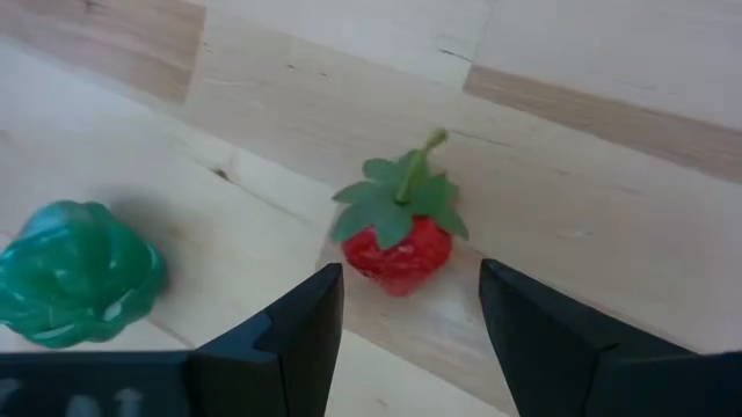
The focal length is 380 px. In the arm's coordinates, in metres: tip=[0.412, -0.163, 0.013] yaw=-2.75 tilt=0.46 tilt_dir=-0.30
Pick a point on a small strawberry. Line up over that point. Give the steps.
Small strawberry: pixel (399, 236)
Where the gripper would land: (409, 278)
Error right in the image ~ -0.001 m
Error up in the image ~ 0.013 m
Image right, in the arm's axes = (cos(yaw), sin(yaw)) = (cos(-2.75), sin(-2.75)) = (-0.924, -0.382)
Image up, in the arm's axes = (-sin(yaw), cos(yaw)) = (0.382, -0.924)
Move = error right * image right + error up * image up = -0.001 * (-0.924, -0.382) + 0.013 * (0.382, -0.924) = (0.006, -0.012) m
Target = tip + move = (0.412, -0.163) + (0.006, -0.012) = (0.418, -0.175) m
Length of the move = sqrt(0.006**2 + (-0.012)**2) = 0.013 m
Lined up already (within 0.02 m)? 0.013 < 0.02, so yes
